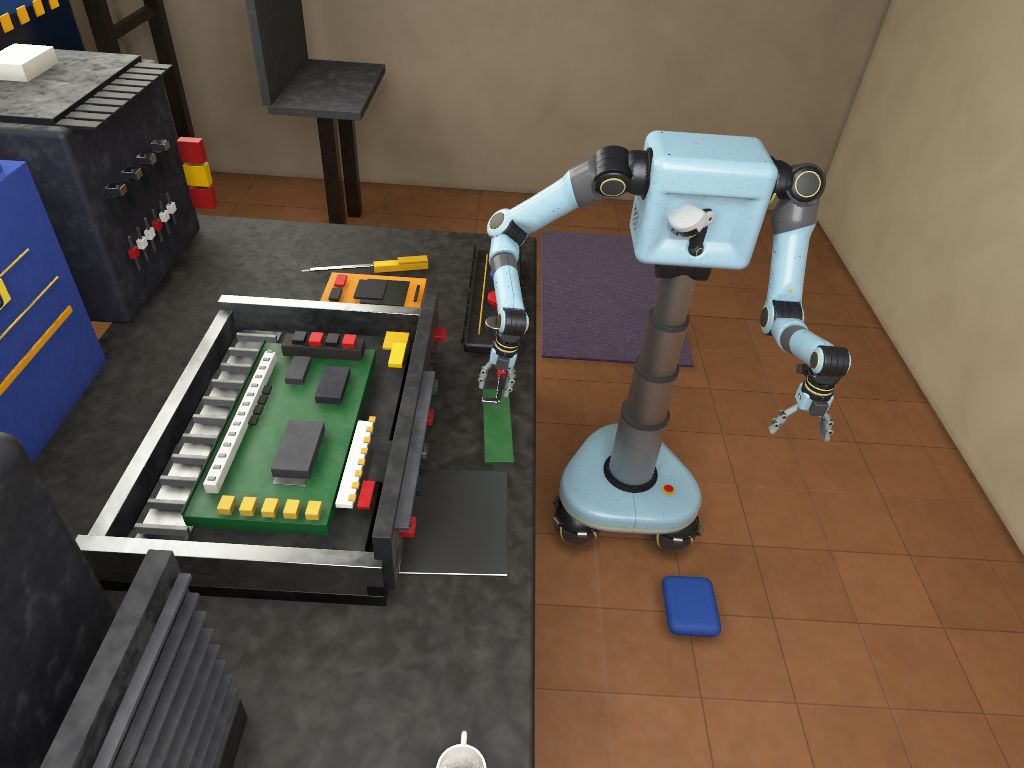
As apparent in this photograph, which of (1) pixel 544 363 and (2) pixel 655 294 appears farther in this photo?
(2) pixel 655 294

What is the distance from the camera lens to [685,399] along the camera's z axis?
3304 mm

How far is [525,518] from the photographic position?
1.822m

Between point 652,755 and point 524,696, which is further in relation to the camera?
point 652,755

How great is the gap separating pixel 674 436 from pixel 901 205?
1876 millimetres

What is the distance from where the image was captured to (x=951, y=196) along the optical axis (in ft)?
10.876

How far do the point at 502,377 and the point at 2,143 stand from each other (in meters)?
1.492

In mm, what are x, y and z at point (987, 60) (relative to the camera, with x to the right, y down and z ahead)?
(2086, -1419, 3121)

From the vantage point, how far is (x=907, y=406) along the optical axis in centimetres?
336.2

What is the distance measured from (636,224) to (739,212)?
0.863 feet

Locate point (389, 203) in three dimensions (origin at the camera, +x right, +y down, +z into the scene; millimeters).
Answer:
(-787, -1160, 4573)

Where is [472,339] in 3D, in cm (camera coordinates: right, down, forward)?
(-12.8, -14.4, 230.8)

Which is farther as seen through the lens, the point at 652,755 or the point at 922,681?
the point at 922,681

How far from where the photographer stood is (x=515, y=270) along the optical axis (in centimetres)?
191.4

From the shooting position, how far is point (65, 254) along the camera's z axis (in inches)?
84.44

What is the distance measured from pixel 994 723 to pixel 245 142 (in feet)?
15.756

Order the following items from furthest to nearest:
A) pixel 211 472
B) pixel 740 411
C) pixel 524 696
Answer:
pixel 740 411 > pixel 211 472 > pixel 524 696

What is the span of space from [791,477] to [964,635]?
806mm

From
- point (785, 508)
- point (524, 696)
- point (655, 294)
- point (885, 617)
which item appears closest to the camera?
point (524, 696)

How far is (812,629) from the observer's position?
2440 mm

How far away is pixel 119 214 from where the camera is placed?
7.067ft

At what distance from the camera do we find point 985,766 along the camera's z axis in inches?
83.80

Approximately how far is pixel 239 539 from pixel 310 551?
22.0cm
